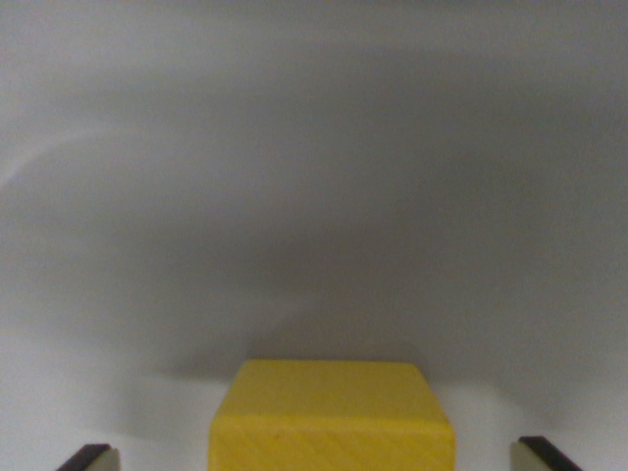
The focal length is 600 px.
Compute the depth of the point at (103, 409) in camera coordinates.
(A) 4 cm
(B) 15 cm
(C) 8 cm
(B)
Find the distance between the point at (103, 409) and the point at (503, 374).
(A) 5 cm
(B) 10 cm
(B)
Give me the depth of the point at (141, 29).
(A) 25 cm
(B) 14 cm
(B)
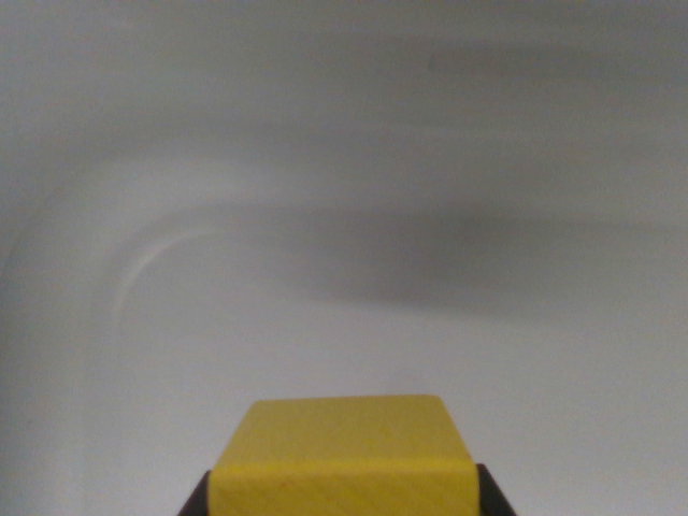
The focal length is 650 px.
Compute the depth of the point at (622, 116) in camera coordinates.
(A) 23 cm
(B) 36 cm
(A)
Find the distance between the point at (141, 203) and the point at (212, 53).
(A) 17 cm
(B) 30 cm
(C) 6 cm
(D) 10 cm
(C)
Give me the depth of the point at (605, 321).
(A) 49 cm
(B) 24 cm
(B)
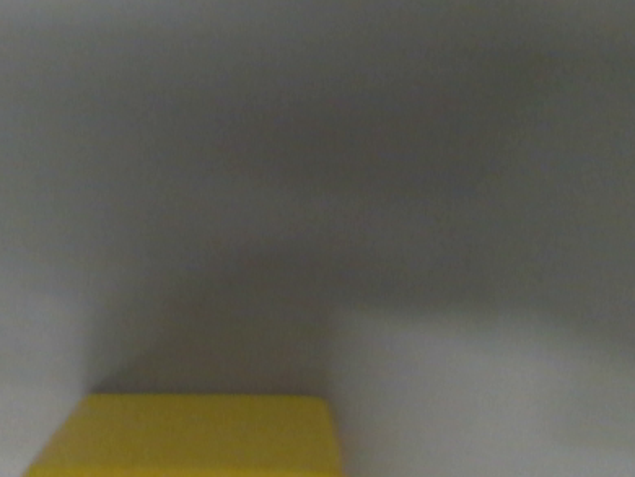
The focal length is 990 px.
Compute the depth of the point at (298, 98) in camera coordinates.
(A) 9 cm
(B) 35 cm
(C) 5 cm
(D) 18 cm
(D)
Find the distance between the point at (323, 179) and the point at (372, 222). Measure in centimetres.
1 cm.
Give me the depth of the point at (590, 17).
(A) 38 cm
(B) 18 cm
(B)
